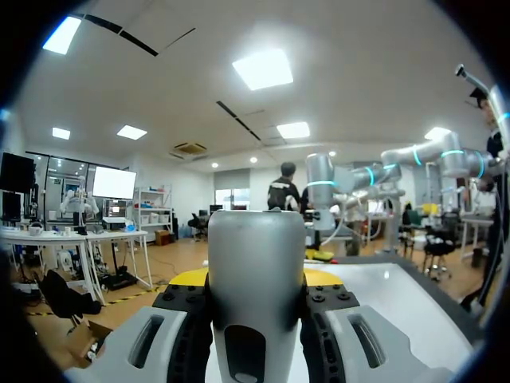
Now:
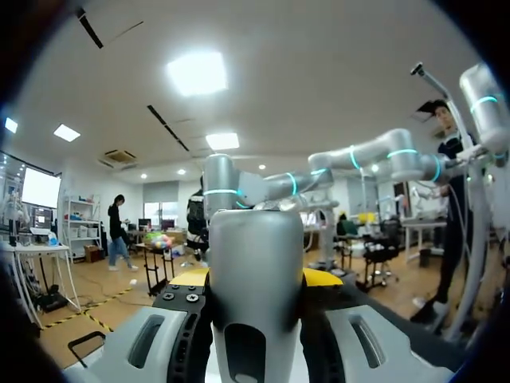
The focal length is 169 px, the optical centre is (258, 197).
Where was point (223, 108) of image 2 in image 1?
[292, 99]
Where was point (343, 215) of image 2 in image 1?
[408, 204]
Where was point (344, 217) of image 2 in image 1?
[410, 207]
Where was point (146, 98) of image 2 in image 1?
[213, 95]
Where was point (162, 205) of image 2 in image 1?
[233, 191]
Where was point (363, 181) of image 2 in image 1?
[428, 172]
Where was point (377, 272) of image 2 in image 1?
[434, 266]
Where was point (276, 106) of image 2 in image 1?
[342, 95]
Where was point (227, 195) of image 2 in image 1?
[327, 186]
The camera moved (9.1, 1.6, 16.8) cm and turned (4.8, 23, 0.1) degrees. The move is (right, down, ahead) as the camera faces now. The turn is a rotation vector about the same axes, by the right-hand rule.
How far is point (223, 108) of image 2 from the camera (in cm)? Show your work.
Same point in image 1: (292, 99)
Lens distortion: too large to triangulate
Depth by eye ≈ 222.8 cm
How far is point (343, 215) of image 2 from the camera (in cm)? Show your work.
Same point in image 1: (408, 204)
Lens distortion: too large to triangulate
Depth by eye ≈ 417.3 cm
